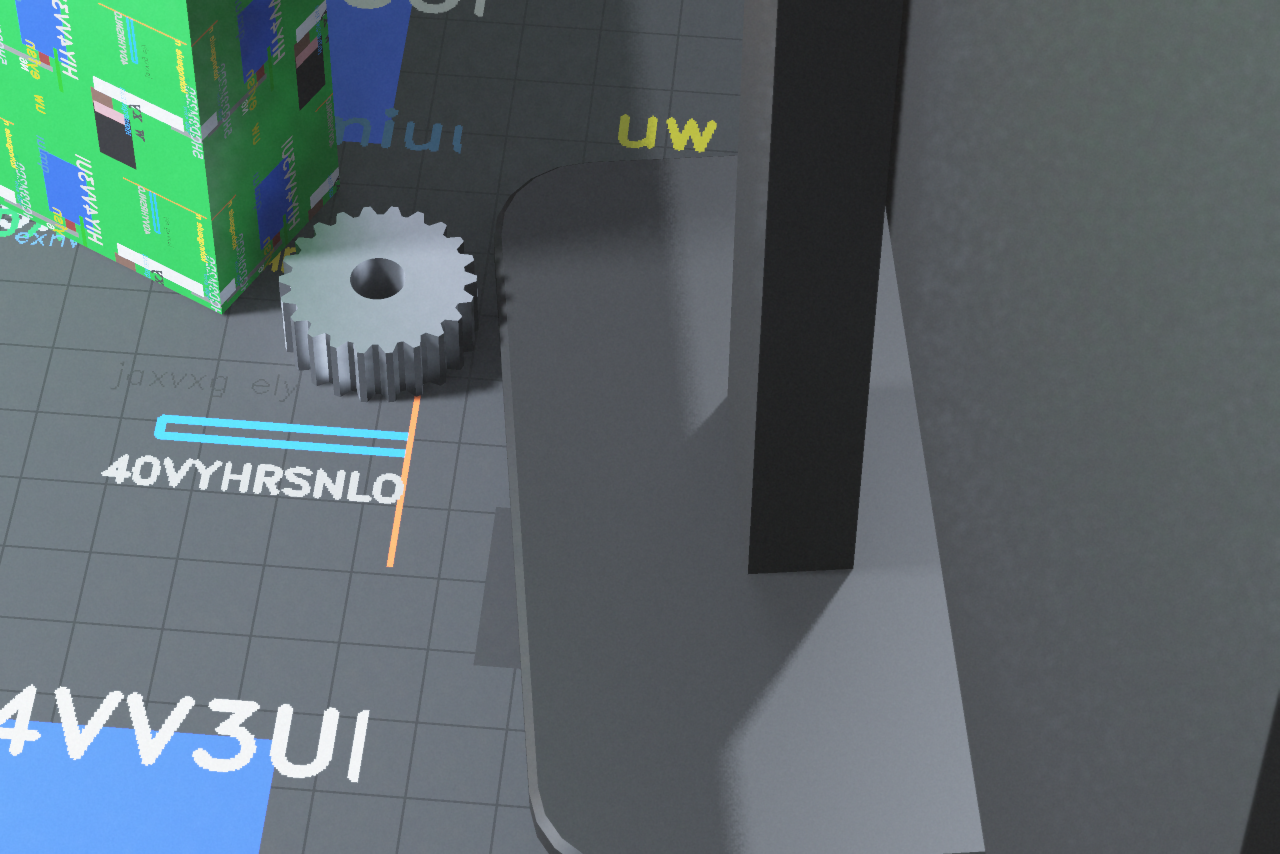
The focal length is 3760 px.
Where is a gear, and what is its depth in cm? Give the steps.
Pixel: (379, 304)
Edge pixels: (281, 308), (477, 301)
Size in pixels = sqrt((477 - 281)**2 + (308 - 301)**2) = 196 px
Real size ~ 4.8 cm
Distance from the camera = focal length * real size / size in pixels = 3760 * 4.8 / 196 = 92.1 cm
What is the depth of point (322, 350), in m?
0.92
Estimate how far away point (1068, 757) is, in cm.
59.7
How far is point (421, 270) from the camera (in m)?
0.93
